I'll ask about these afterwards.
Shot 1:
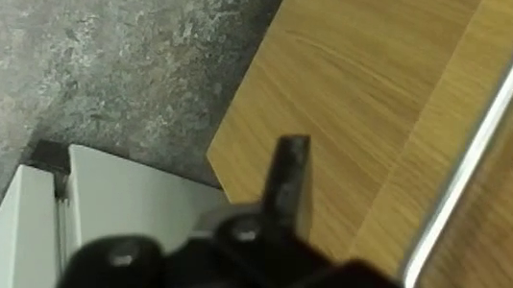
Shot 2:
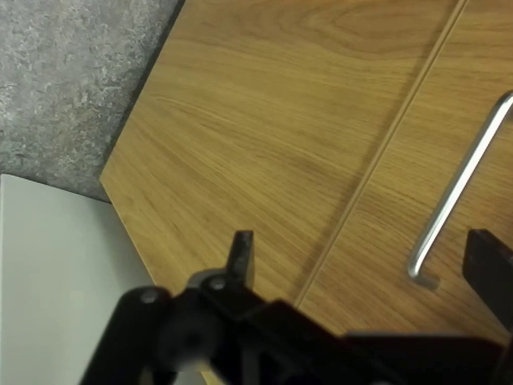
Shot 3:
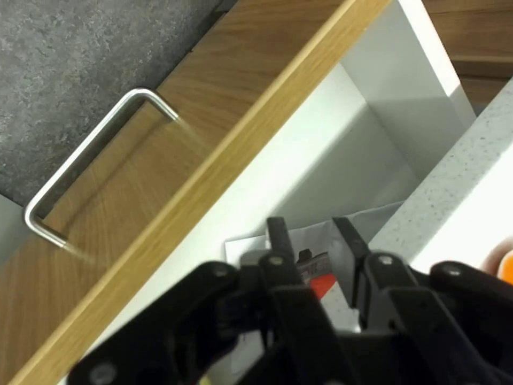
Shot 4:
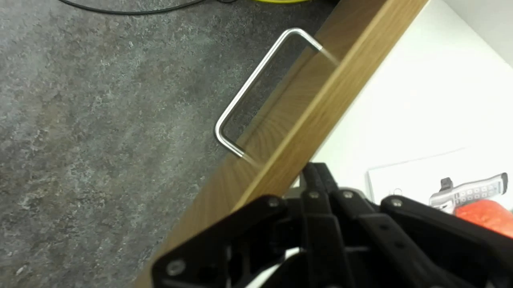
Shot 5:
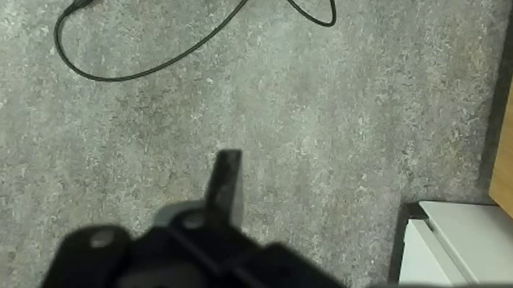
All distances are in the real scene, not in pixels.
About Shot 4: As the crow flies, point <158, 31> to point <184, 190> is 53.9 centimetres.
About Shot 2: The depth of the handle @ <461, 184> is 18.5 centimetres.
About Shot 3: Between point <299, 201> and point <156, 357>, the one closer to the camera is point <156, 357>.
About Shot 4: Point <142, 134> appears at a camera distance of 98.7 centimetres.
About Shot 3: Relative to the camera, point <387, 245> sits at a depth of 22.1 centimetres.
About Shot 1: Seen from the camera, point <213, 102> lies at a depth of 102.8 centimetres.
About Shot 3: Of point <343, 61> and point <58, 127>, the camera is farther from point <58, 127>.
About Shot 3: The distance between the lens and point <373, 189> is 39.2 centimetres.
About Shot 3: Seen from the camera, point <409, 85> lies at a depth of 29.4 centimetres.
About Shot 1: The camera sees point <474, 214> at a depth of 23.0 centimetres.
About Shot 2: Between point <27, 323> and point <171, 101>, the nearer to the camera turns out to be point <27, 323>.
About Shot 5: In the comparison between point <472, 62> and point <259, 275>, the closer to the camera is point <259, 275>.
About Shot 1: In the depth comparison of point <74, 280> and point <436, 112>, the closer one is point <74, 280>.
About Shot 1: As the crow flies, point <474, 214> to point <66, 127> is 83.2 centimetres.
